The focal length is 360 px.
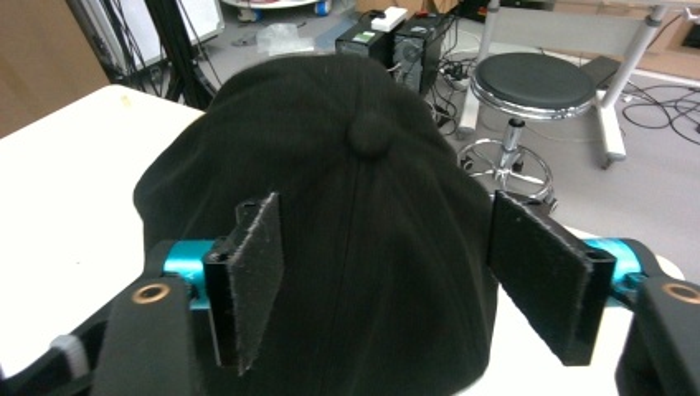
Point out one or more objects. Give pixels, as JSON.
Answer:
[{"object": "cap", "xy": [347, 215]}]

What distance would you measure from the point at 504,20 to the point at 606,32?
1.258 ft

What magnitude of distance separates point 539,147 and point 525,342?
1.407 m

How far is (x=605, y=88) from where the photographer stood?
1.728 meters

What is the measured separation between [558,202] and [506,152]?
31.9 cm

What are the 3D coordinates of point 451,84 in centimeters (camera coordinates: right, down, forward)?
(53.4, -59.1, 188.2)

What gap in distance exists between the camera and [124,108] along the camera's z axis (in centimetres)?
64.3

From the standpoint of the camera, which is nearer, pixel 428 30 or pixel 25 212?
pixel 25 212

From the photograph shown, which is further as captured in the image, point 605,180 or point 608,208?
point 605,180

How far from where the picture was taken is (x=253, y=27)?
2.609m

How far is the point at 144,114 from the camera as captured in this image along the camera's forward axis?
24.66 inches

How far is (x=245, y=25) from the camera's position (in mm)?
2630

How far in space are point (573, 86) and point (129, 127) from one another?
1022mm

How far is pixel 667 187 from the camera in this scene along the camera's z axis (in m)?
1.342

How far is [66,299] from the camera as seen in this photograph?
37.4cm

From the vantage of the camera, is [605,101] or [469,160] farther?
[605,101]

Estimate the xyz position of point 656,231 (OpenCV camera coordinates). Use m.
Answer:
(1.035, 0.117, 1.203)

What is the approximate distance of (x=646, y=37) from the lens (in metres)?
1.347
